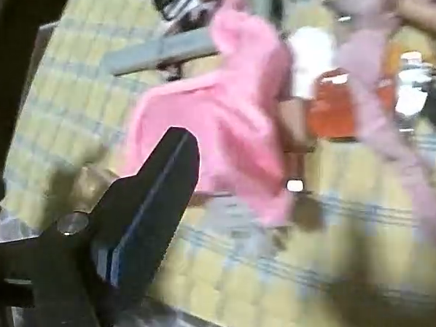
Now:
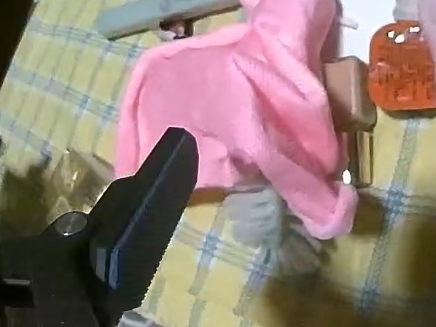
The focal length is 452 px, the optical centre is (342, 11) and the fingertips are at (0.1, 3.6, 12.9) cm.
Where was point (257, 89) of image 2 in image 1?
[222, 123]
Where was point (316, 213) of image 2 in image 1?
[266, 212]
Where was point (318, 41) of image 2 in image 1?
[273, 86]
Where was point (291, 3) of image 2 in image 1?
[249, 59]
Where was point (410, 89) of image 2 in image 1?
[339, 122]
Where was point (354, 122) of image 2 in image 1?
[298, 146]
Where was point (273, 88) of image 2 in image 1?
[233, 123]
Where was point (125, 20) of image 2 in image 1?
[127, 61]
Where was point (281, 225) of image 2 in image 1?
[248, 221]
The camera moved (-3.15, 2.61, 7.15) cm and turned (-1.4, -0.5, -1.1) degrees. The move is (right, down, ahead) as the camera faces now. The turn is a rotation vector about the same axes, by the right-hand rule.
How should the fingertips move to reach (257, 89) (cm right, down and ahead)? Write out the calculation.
Match in image 1: (222, 123)
Lens distortion: too large to triangulate
Depth ~ 19.6 cm
Right of the camera = (x - centre x) * depth / focal length = (257 - 342) * 19.6 / 452 = -3.7 cm
Down from the camera = (y - centre y) * depth / focal length = (89 - 11) * 19.6 / 452 = 3.4 cm
Offset = (right, down, depth) - fingertips = (-3.7, 3.4, 19.6) - (0.1, 3.6, 12.9) = (-3.8, -0.2, 6.7) cm
Between the fingers? no
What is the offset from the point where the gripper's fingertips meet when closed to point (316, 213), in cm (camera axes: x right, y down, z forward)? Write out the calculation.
Match in image 1: (266, 212)
Lens distortion: too large to triangulate
Depth ~ 18.5 cm
Right of the camera ~ -1.2 cm
Down from the camera ~ 8.9 cm
Offset = (right, down, depth) - fingertips = (-1.2, 8.9, 18.5) - (0.1, 3.6, 12.9) = (-1.3, 5.3, 5.6) cm
Between the fingers? no
